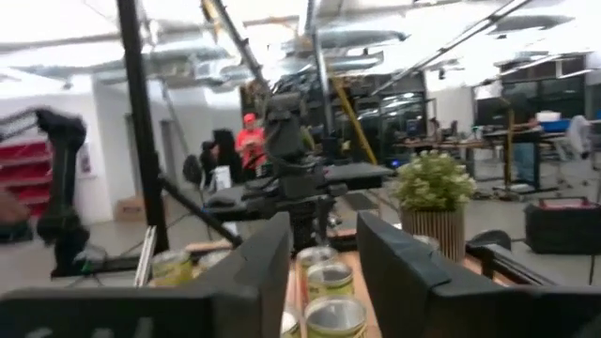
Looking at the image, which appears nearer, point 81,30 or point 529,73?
point 81,30

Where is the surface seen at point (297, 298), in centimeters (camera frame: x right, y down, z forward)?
(-0.3, 23.0, 55.4)

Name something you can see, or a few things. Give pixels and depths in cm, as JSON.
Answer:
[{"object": "little", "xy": [324, 272], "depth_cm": 43.0}]

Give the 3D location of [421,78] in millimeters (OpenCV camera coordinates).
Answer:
(2028, -1548, 5028)

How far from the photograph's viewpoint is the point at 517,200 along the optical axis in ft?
11.972

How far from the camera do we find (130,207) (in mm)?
4808

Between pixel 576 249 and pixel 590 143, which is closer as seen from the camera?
pixel 576 249

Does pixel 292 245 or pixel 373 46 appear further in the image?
pixel 373 46

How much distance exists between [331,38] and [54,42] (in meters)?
3.603

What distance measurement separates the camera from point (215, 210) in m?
1.055

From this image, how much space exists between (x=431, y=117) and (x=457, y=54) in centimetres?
107.9

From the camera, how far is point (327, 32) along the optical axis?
4.058 m

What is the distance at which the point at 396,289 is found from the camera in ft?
0.249

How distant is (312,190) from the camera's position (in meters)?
0.516

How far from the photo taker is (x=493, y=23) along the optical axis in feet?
14.125

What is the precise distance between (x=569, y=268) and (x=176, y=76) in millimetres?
5038

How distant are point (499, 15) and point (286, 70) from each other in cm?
309.5

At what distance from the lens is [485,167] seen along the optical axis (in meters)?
4.389
